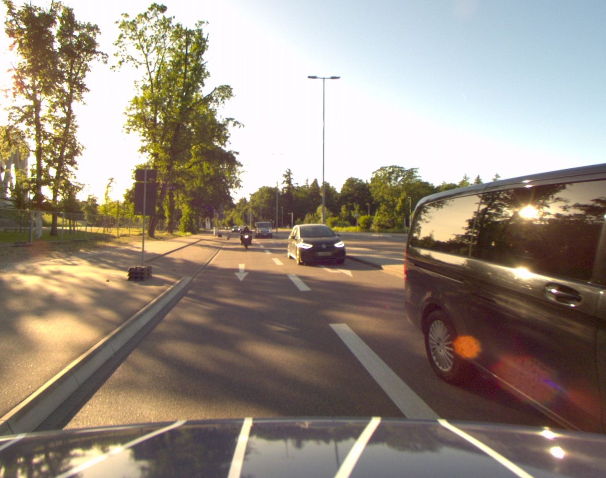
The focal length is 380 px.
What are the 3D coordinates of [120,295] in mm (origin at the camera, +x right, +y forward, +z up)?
(-4121, 7947, -1272)

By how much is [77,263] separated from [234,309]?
904 centimetres

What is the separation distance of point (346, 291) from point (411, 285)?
206 inches

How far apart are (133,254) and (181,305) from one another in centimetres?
1144

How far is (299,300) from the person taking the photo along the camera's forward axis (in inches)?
334

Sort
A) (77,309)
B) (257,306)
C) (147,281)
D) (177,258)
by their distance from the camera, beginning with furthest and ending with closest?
1. (177,258)
2. (147,281)
3. (257,306)
4. (77,309)

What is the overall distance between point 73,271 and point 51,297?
179 inches

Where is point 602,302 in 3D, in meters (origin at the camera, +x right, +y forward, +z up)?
(1.59, 2.34, -0.34)

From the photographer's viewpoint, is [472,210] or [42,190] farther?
[42,190]

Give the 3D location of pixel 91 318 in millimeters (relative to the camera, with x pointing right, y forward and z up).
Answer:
(-3586, 5915, -1336)

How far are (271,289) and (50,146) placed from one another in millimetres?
26344

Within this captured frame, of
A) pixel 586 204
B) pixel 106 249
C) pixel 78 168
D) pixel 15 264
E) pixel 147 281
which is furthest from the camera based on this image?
pixel 78 168

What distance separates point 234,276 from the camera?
12430 millimetres

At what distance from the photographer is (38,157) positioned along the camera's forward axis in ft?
84.0

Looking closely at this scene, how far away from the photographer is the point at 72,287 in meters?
8.58

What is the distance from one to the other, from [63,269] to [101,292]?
15.9 feet

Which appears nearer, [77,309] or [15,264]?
[77,309]

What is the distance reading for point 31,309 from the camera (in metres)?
6.26

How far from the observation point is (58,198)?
104ft

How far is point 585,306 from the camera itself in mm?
2331

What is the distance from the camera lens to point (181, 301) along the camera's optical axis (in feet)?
27.8

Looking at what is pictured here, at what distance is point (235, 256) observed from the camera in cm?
2039

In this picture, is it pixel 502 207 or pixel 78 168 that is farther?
pixel 78 168
